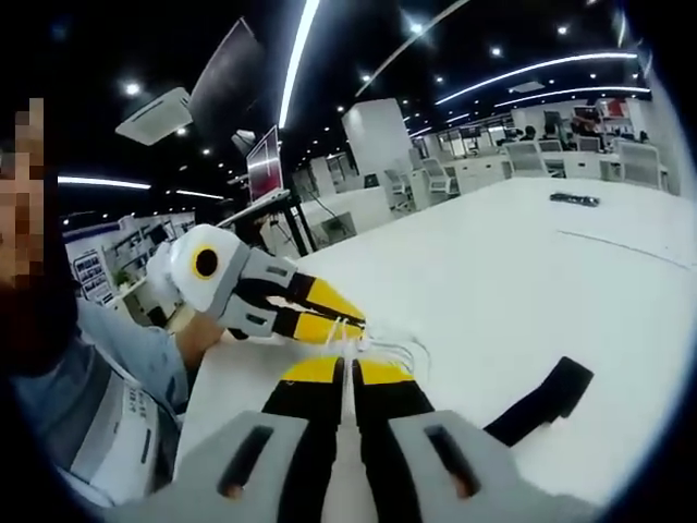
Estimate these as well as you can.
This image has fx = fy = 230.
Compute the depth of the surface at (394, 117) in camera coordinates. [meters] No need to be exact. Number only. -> 4.28
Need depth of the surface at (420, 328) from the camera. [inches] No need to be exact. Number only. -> 10
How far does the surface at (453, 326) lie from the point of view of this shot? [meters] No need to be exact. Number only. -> 0.24
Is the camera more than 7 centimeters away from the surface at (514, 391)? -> Yes.
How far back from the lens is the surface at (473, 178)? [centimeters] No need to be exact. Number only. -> 256
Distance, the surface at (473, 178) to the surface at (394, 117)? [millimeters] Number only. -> 2759
